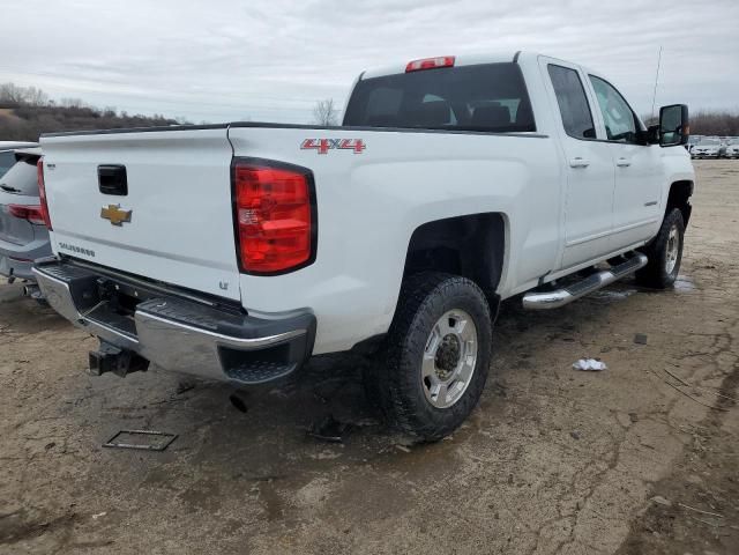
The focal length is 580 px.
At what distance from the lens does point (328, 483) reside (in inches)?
111

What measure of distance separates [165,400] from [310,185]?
2.15 m

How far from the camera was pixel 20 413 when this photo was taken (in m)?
3.58

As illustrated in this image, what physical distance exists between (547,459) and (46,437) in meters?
2.74

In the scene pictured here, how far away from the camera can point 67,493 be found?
109 inches

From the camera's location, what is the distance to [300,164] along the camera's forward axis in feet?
7.36

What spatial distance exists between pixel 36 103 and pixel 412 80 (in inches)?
961

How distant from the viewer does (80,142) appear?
2.97 m

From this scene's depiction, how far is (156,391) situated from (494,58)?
3.21 metres

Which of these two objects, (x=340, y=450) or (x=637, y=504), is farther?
(x=340, y=450)

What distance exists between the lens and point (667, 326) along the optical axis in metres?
5.10

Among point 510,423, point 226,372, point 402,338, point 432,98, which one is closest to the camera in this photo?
point 226,372

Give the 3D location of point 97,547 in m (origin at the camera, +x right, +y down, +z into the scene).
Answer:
(-1.12, 1.11, 2.40)

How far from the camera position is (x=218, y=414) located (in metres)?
3.53

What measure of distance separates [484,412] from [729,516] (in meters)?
1.33

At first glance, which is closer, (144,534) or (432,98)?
(144,534)

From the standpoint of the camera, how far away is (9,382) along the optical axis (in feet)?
13.3

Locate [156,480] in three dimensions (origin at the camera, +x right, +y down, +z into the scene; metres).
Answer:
(-1.05, 1.00, 2.87)

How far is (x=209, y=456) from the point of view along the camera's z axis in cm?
308

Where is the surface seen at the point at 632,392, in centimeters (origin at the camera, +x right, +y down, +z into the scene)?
(169, 74, 377)

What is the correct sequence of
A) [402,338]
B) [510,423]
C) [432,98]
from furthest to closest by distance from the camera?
1. [432,98]
2. [510,423]
3. [402,338]

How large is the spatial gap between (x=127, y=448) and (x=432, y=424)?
1.65 m

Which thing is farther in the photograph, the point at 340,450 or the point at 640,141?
the point at 640,141
